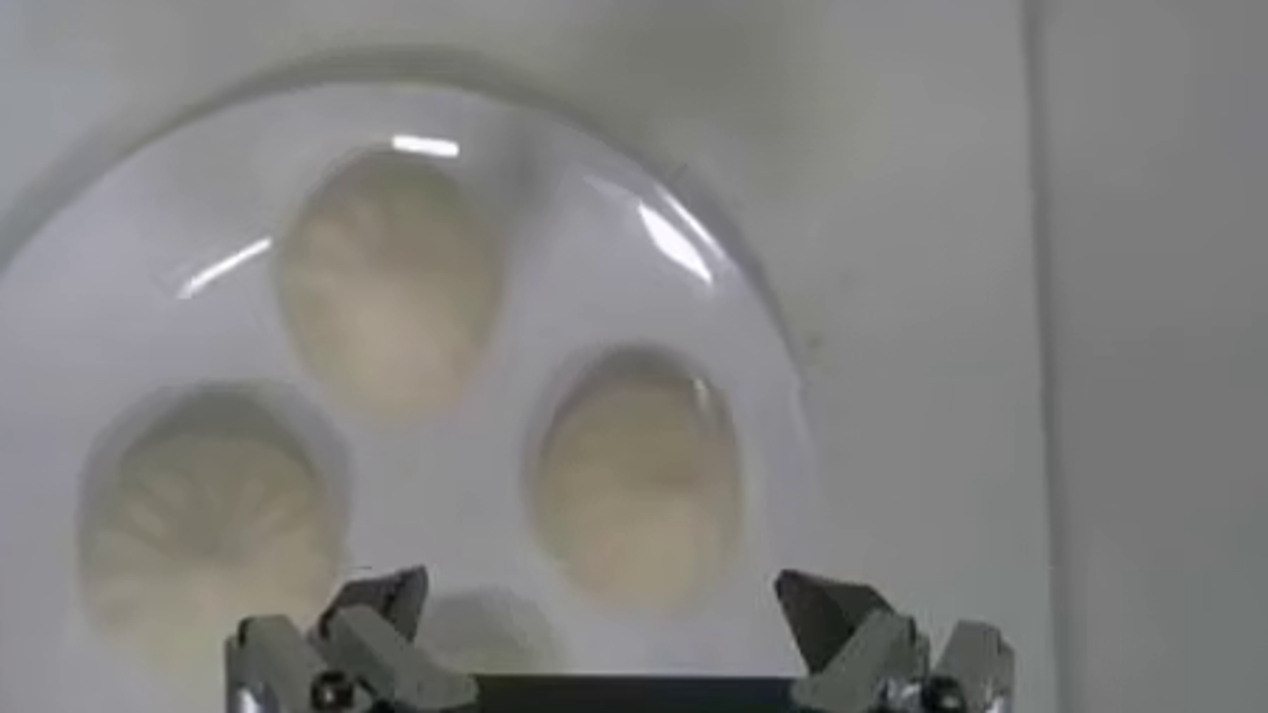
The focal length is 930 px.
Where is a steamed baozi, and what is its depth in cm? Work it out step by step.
Location: (387, 288)
Edge pixels: (306, 368), (480, 204)
Size in the image = √((480 - 306)² + (368 - 204)²) = 239 px
Real size ≈ 8.6 cm
Depth = focal length · real size / size in the image = 930 · 8.6 / 239 = 33.5 cm
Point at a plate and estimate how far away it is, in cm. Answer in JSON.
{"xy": [18, 328], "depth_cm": 29.4}
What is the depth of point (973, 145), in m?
0.400
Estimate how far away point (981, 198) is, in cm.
40.1
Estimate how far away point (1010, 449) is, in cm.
40.5
